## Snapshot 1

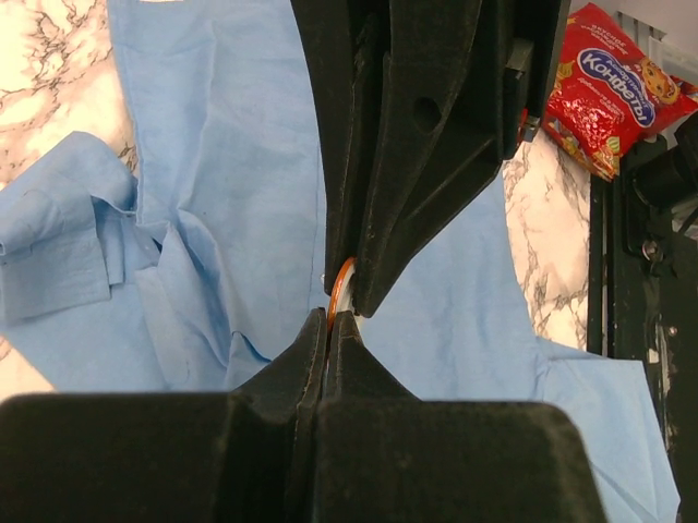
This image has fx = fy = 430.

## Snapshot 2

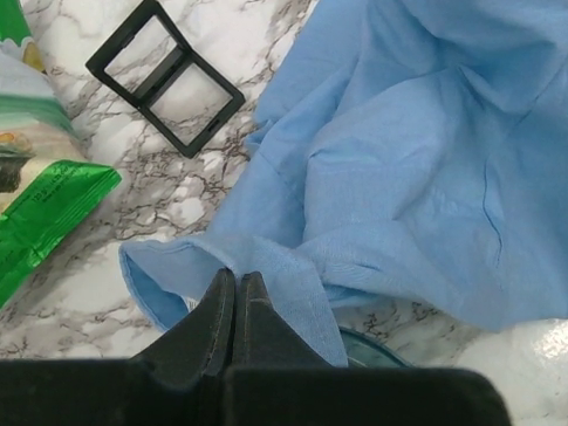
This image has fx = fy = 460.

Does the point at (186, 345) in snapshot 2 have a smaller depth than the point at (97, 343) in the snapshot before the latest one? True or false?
True.
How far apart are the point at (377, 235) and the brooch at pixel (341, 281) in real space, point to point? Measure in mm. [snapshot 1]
Approximately 21 mm.
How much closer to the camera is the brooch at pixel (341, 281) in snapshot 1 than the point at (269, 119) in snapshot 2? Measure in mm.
219 mm.
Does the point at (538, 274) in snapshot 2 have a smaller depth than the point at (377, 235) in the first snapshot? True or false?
False.
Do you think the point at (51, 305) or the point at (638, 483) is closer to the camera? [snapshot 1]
The point at (51, 305).
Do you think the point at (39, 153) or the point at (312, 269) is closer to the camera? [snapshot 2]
The point at (312, 269).
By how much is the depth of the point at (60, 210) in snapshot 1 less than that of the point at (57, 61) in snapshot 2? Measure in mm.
118 mm.
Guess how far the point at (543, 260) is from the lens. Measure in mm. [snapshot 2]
Approximately 293 mm.
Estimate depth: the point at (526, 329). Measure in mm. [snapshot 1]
Approximately 428 mm.
